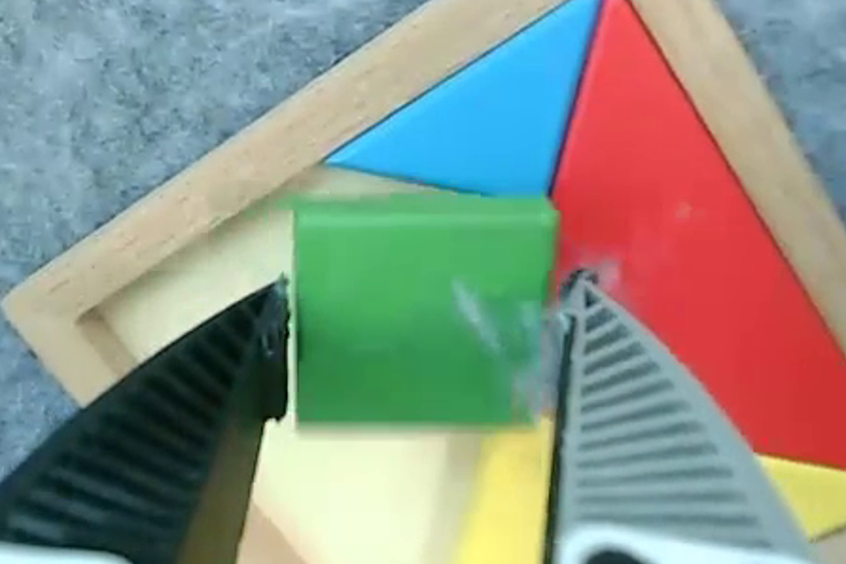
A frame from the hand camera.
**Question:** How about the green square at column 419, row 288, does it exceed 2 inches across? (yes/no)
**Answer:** no

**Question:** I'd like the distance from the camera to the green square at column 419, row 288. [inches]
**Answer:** 4.8 inches

